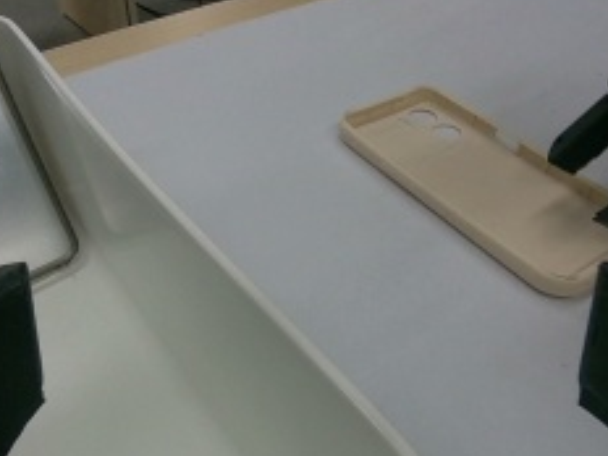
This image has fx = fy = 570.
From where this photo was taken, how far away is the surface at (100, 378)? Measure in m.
0.218m

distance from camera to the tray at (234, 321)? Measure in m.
0.150m

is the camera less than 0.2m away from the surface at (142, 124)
no

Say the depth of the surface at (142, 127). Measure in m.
0.355m

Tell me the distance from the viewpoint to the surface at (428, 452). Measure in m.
0.205m

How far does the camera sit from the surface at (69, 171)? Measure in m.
0.247m

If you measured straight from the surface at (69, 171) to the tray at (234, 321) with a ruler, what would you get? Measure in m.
0.139m

